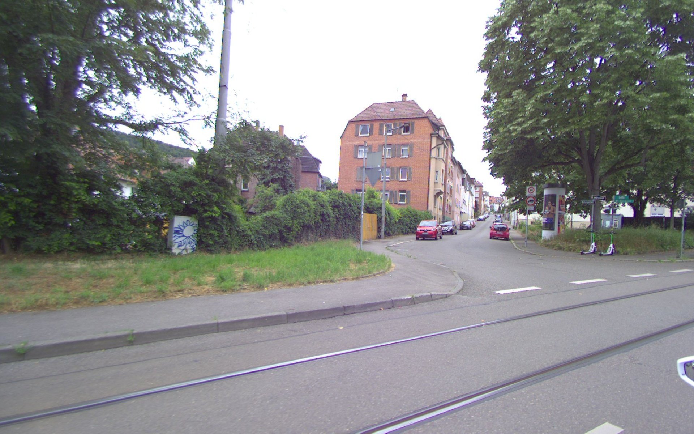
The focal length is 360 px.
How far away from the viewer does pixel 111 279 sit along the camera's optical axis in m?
6.82

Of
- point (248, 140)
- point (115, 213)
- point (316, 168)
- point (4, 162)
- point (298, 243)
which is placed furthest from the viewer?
point (316, 168)

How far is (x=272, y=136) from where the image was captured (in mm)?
12603

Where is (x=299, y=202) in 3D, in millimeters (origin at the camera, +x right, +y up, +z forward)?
(-2129, 689, 15185)

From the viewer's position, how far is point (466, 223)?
193 feet

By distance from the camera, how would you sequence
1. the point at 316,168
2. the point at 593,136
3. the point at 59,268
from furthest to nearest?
the point at 316,168
the point at 593,136
the point at 59,268

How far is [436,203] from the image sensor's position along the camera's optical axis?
50.4 metres

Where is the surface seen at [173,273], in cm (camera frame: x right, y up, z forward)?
(-380, -112, 768)

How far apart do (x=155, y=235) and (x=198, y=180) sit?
2.13 m

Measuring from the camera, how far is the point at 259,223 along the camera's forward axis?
1402cm

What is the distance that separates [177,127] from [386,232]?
719 inches

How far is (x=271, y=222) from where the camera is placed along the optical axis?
47.5 feet

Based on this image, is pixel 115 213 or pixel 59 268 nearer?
pixel 59 268

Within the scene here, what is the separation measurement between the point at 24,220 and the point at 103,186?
76.8 inches

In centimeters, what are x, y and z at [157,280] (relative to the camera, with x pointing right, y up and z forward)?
(-374, -114, 691)

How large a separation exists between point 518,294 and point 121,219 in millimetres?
10649

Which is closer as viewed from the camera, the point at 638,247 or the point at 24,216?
the point at 24,216

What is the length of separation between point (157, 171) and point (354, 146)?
133 ft

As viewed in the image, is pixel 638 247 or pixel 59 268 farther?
pixel 638 247

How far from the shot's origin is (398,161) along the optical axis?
157ft

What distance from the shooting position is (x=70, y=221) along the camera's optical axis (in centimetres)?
925

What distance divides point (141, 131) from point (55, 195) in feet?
13.8

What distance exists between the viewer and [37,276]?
6.48 meters
